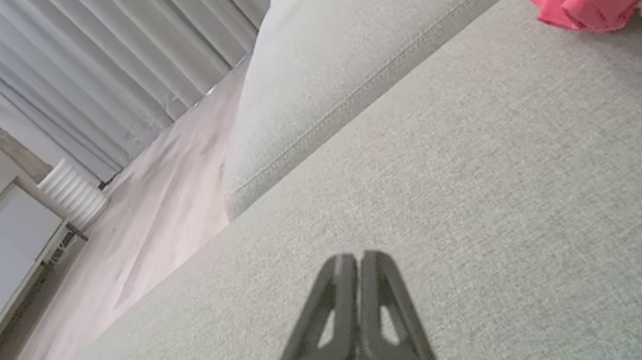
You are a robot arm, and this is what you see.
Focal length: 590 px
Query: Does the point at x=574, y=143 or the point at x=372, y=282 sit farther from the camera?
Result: For the point at x=574, y=143 versus the point at x=372, y=282, the deeper object is the point at x=574, y=143.
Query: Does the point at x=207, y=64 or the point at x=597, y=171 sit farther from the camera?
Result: For the point at x=207, y=64 versus the point at x=597, y=171, the deeper object is the point at x=207, y=64.
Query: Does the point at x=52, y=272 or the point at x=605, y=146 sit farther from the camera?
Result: For the point at x=52, y=272 versus the point at x=605, y=146, the deeper object is the point at x=52, y=272.
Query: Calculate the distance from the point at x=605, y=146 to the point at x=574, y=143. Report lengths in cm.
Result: distance from the point at x=605, y=146 to the point at x=574, y=143 is roughly 1.5 cm
